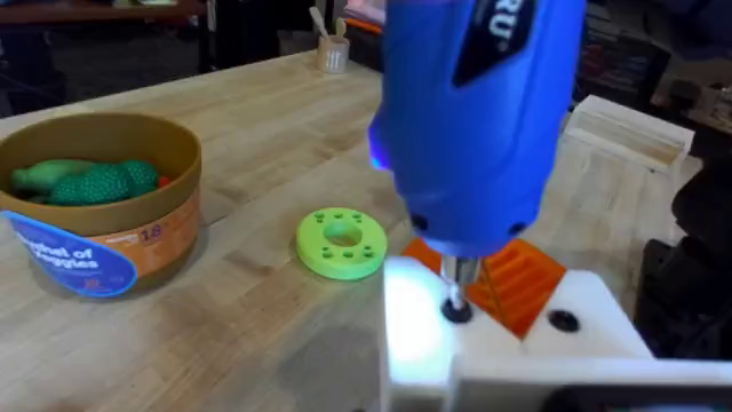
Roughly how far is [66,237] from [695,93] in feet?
6.238

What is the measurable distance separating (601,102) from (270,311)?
0.735 meters

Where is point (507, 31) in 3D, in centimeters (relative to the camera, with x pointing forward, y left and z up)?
(10.6, -3.7, 4.5)

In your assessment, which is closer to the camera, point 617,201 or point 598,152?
point 617,201

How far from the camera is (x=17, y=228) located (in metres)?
0.278

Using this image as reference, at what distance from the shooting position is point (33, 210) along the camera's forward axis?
0.850ft

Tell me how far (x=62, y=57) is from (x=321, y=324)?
296.6 centimetres

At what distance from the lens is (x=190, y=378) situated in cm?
29.1

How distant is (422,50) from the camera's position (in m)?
0.115

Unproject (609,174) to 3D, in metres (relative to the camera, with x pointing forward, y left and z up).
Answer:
(0.661, -0.391, 0.056)

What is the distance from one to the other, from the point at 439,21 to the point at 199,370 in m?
0.284

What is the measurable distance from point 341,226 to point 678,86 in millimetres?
1671

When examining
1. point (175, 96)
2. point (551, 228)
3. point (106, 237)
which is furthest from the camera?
point (175, 96)

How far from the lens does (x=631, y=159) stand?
719 millimetres

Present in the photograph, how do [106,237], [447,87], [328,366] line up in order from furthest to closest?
[328,366] → [106,237] → [447,87]

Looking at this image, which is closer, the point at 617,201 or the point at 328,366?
the point at 328,366

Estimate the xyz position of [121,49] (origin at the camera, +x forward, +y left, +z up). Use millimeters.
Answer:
(2755, 1594, 1060)

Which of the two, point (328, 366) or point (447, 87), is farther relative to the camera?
point (328, 366)

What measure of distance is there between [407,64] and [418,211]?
0.157 feet

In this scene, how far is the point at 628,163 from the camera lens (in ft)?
2.332

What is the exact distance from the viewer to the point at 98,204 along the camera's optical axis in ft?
0.916

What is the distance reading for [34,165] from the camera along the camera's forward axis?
32.0 cm

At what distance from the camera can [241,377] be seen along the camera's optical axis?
298mm
